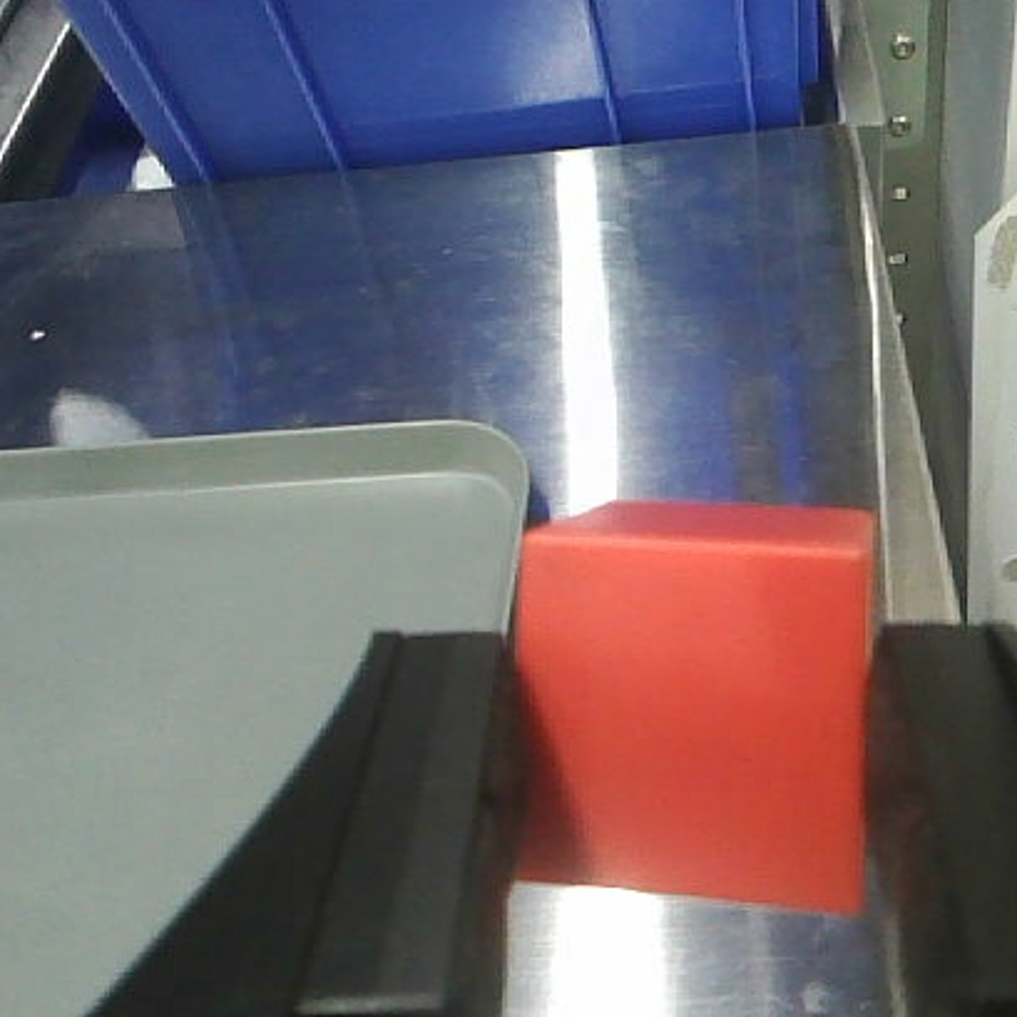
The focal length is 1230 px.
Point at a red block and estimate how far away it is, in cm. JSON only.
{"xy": [687, 632], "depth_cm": 10.7}
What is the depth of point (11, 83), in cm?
71.4
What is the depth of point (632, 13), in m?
0.559
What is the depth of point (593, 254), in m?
0.518
